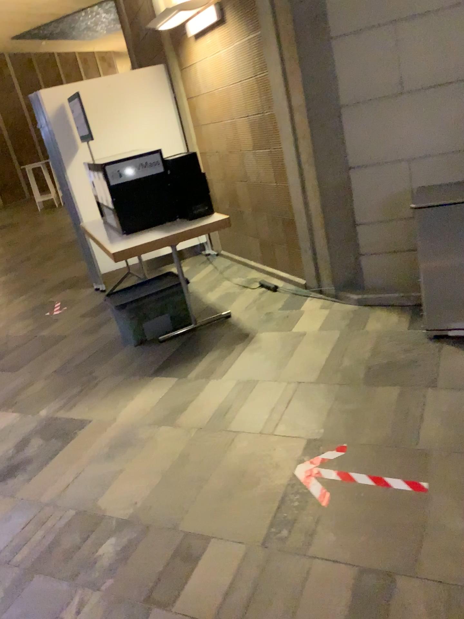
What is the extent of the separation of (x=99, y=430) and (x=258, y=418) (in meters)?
0.88

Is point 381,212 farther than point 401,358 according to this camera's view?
Yes

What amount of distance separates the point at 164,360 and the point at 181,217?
1053 millimetres

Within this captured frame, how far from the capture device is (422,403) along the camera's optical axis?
2.33m

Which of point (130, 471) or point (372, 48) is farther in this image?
point (372, 48)

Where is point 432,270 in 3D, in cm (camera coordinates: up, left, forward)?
(18, -111, 281)

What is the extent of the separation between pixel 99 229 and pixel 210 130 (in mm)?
1348

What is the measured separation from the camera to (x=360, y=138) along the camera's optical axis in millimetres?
3316

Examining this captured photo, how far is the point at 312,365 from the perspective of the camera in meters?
2.90

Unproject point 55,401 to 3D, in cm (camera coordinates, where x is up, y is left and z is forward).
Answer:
(-61, 109, 319)

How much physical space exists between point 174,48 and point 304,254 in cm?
249

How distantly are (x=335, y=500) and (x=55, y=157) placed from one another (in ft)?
14.0

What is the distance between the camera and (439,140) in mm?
3133

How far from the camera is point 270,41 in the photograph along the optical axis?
10.5 ft

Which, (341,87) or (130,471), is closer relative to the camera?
(130,471)

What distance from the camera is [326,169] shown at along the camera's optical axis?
3422 millimetres

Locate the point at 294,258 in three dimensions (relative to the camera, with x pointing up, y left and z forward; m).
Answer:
(0.34, -0.50, 3.98)

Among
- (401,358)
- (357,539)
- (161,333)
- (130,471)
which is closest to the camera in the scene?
(357,539)

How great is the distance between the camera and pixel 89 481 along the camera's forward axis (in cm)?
234

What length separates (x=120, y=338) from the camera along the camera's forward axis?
376cm

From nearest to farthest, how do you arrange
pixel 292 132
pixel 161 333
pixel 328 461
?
1. pixel 328 461
2. pixel 292 132
3. pixel 161 333

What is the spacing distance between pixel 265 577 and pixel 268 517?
0.82 feet

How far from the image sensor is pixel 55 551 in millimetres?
1980
